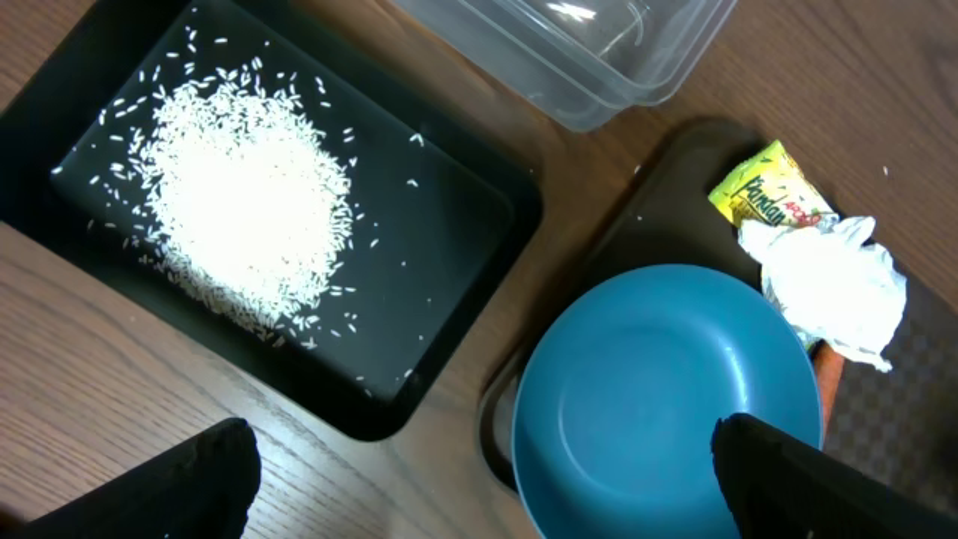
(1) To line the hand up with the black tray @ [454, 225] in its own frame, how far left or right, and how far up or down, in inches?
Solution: It's 0.7 inches left and 1.7 inches down.
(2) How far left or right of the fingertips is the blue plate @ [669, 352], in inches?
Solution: My estimate is 5.2 inches right.
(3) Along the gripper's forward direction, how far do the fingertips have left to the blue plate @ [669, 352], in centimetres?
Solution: Looks like 21.0 centimetres.
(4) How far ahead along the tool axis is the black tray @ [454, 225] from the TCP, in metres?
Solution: It's 0.234 metres.
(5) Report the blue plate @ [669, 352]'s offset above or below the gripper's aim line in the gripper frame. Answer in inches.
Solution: It's 5.1 inches down.
